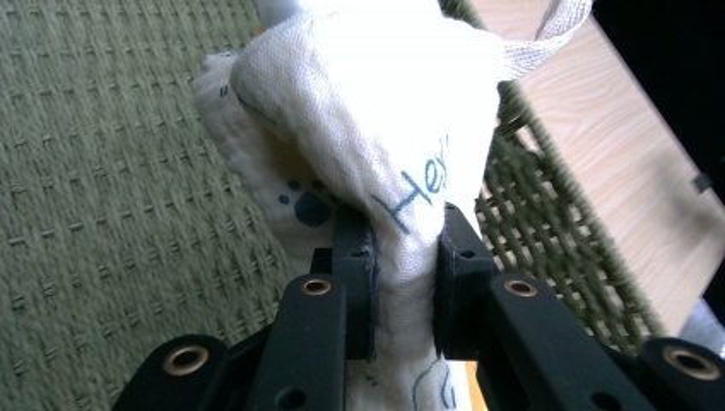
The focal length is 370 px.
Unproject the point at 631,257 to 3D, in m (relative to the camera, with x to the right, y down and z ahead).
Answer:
(0.282, 0.054, 0.387)

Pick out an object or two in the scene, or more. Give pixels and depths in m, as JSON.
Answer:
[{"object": "white cloth", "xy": [377, 146], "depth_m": 0.083}, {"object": "basket floor", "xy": [103, 172], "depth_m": 0.195}]

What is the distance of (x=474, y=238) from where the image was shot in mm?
84

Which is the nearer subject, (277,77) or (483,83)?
(277,77)

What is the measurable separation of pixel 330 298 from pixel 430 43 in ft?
0.213

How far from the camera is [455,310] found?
7.9cm

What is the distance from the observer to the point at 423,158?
0.282ft

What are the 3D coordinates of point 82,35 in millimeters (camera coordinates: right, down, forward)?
(-164, -100, 216)

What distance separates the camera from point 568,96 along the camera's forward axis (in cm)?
46.1

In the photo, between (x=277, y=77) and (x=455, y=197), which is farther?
(x=455, y=197)

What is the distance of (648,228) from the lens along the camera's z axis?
16.70 inches

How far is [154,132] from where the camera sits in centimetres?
21.4

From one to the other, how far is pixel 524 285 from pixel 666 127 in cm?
65.5

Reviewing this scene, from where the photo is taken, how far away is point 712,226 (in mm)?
497

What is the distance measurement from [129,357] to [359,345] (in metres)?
0.146

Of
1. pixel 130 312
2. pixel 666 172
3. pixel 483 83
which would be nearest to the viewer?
pixel 483 83

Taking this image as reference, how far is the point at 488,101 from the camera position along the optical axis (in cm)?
10.7

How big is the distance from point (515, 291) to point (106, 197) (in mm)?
203
